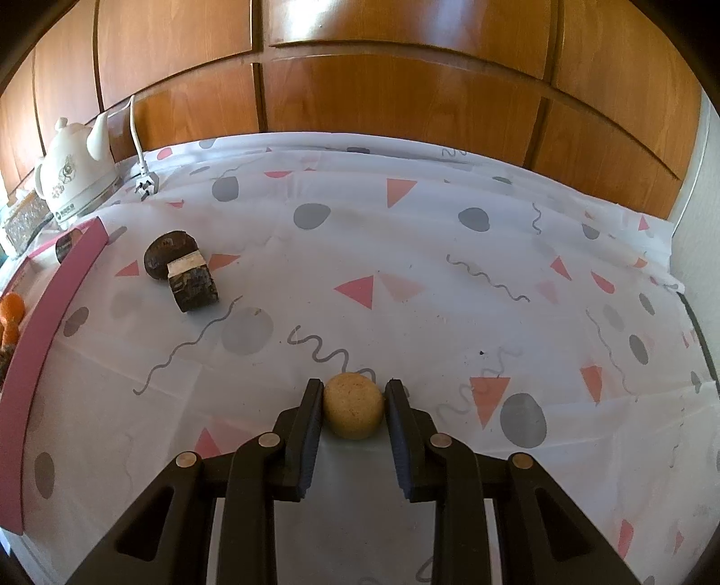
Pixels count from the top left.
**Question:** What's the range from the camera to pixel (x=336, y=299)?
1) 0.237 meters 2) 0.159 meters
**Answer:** 2) 0.159 meters

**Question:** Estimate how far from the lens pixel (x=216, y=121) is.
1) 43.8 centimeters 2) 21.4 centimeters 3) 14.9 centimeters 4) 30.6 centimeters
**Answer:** 4) 30.6 centimeters

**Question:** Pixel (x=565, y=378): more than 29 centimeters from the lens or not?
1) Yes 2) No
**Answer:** 2) No

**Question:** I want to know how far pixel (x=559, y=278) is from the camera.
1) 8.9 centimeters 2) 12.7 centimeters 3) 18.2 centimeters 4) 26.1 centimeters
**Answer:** 3) 18.2 centimeters

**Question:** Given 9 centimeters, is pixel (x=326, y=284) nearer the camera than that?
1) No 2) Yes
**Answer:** 1) No

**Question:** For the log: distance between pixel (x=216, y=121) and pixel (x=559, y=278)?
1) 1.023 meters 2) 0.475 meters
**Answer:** 2) 0.475 meters

